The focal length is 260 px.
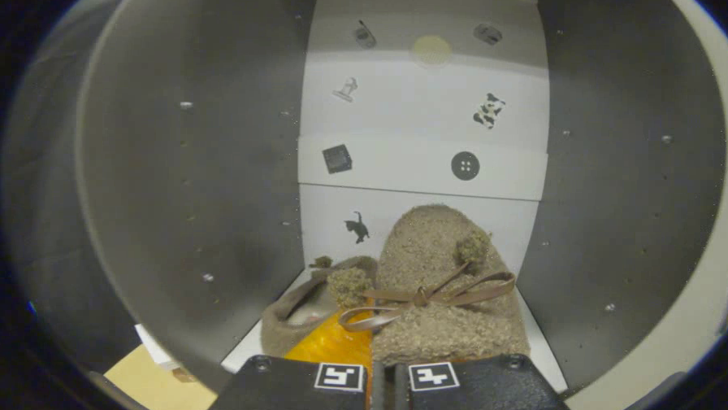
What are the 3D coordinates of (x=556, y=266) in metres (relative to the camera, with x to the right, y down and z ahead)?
(0.233, 0.092, 0.248)

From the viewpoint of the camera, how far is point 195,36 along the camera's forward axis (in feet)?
0.395

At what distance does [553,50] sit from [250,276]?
0.501 metres

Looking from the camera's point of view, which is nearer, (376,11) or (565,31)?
(565,31)

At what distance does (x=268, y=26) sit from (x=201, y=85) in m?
0.131

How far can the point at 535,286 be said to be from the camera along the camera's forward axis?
0.293 meters

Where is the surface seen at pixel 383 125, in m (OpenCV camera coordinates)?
(0.024, -0.120, 0.332)

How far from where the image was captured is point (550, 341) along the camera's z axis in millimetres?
209

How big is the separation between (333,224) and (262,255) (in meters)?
0.134

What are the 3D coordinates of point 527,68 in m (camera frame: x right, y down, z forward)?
(0.225, -0.215, 0.261)

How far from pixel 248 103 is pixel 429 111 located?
0.733 feet

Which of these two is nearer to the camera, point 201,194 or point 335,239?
point 201,194

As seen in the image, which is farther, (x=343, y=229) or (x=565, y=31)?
(x=343, y=229)

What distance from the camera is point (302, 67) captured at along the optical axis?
315 mm

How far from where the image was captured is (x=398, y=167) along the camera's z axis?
0.345m

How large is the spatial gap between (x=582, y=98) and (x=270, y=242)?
0.413 meters

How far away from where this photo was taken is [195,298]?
0.168 metres

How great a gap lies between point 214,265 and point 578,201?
37.2 cm

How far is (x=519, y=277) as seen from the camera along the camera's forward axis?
35.2 centimetres

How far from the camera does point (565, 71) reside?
8.14 inches

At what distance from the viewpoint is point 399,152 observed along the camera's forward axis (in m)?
0.338
